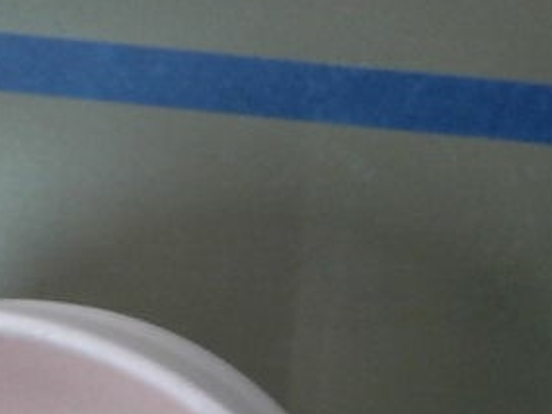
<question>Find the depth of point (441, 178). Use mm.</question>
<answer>158 mm</answer>
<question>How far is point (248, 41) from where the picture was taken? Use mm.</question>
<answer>157 mm</answer>
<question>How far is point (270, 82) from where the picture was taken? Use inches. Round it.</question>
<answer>6 in</answer>
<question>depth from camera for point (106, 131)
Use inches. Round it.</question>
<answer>6 in</answer>
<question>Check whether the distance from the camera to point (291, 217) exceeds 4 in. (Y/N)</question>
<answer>Y</answer>
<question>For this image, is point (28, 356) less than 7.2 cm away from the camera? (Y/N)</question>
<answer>N</answer>
